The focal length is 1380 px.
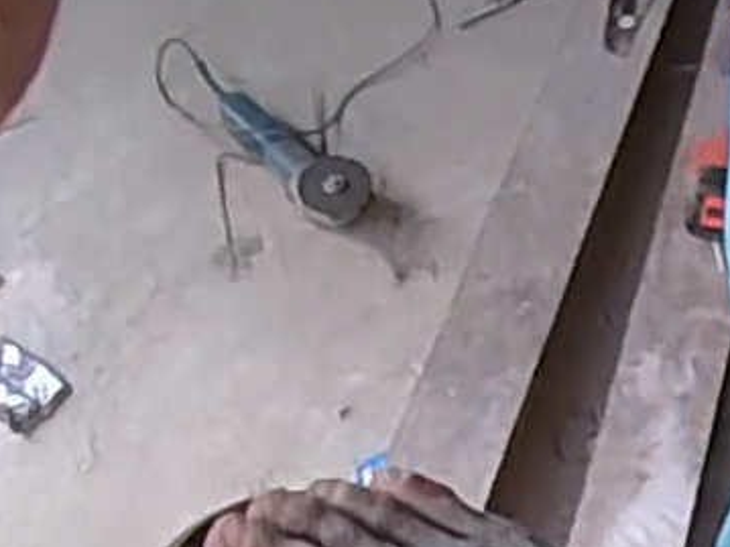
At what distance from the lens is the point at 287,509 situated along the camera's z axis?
1.361 feet

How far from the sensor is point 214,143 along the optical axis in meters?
1.943

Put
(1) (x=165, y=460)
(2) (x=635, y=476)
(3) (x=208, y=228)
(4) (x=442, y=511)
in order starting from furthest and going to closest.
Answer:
1. (3) (x=208, y=228)
2. (1) (x=165, y=460)
3. (2) (x=635, y=476)
4. (4) (x=442, y=511)

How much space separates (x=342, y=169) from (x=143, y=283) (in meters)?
0.303

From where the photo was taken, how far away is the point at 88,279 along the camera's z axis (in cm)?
184.9

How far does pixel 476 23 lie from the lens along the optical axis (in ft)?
6.486

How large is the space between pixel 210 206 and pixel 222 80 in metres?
0.205

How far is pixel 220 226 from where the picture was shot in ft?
6.101

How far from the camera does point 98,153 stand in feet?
6.341

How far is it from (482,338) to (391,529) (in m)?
1.134

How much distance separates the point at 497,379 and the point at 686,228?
1.023 feet

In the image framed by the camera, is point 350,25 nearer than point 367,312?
No

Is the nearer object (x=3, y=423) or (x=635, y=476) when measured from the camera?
(x=635, y=476)

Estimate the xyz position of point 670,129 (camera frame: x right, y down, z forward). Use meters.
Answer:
(0.414, -0.196, 1.860)

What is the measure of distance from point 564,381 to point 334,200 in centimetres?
37.4

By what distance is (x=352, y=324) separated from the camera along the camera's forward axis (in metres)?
1.734

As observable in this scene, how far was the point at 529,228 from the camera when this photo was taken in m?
1.639

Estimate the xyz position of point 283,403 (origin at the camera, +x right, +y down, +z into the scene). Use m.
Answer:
(-0.099, 0.159, 1.692)

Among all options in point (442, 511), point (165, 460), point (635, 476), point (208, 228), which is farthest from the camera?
point (208, 228)

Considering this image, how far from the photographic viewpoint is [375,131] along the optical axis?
1917 millimetres

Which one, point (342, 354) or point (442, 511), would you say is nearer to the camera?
point (442, 511)

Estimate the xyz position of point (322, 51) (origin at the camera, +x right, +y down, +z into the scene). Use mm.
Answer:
(-62, -321, 2002)

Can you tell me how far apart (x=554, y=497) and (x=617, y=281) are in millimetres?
291
